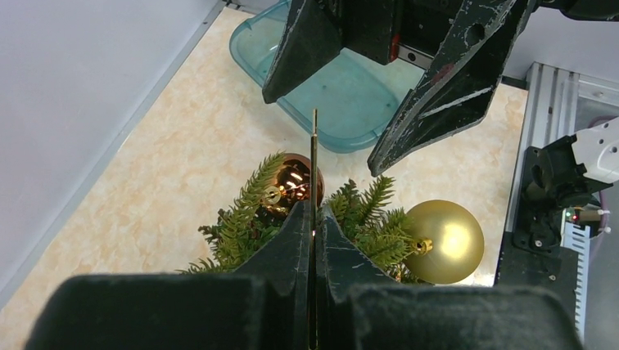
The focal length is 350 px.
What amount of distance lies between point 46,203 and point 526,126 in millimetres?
885

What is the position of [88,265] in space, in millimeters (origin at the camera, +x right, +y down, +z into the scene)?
(-367, 150, 585)

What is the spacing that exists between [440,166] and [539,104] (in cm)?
25.4

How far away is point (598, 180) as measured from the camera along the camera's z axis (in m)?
0.46

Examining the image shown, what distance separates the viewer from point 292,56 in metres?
0.22

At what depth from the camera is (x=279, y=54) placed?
0.708ft

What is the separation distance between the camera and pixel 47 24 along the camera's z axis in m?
0.51

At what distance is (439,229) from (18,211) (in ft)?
2.13

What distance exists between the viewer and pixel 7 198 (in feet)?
1.78

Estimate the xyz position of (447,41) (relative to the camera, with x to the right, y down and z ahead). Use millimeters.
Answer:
(63, -61, 160)

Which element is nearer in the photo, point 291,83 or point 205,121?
point 291,83

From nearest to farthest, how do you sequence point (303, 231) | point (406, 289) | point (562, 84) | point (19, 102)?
point (406, 289)
point (303, 231)
point (19, 102)
point (562, 84)

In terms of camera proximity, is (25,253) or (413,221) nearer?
(413,221)

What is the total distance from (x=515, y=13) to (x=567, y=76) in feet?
2.38

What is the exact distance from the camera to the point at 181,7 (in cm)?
75.7

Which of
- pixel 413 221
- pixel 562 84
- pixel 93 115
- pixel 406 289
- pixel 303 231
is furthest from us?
pixel 562 84

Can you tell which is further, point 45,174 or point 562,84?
point 562,84

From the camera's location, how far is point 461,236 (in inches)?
8.91

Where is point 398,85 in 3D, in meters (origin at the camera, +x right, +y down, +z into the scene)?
(0.182, -0.184, 0.721)

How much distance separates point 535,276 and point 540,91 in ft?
1.25

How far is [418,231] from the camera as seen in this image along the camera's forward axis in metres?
0.23

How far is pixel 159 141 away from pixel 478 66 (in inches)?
24.74

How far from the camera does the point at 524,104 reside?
0.69 meters
